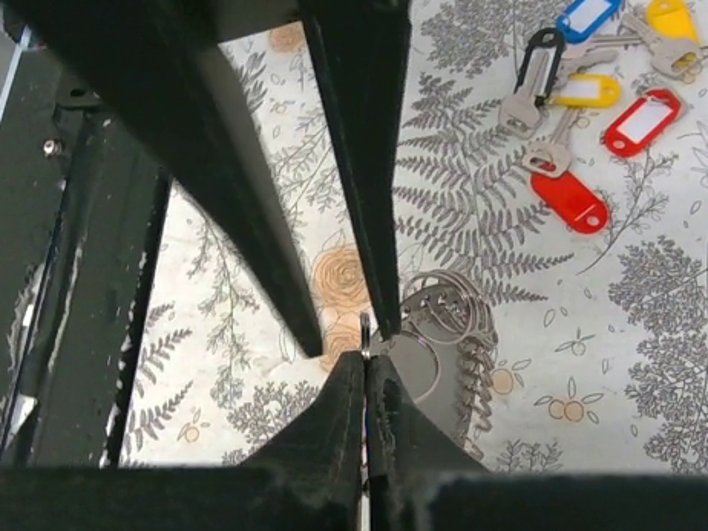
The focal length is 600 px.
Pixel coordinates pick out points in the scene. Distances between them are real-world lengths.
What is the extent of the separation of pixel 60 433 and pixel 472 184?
0.262 meters

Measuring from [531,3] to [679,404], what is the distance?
0.252m

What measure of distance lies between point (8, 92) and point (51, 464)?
25.5 cm

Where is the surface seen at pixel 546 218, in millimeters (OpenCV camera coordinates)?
(103, -25, 321)

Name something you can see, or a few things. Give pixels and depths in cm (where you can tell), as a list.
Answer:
- keyring [445,312]
- keys [595,89]: 34.2 cm

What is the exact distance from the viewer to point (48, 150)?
0.385m

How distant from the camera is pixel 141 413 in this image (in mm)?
318

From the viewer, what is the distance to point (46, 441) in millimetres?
320

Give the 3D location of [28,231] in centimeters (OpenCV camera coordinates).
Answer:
(-19.8, -2.0, 36.8)

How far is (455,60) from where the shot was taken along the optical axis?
1.205 feet

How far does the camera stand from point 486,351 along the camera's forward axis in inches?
11.83

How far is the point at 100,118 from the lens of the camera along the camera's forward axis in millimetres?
395

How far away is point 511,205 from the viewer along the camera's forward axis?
12.87 inches

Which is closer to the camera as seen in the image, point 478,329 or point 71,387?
point 478,329

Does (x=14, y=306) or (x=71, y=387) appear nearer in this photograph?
(x=71, y=387)

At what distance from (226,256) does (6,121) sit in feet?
0.623

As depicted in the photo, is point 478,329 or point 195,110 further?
point 478,329

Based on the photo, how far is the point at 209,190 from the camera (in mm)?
107
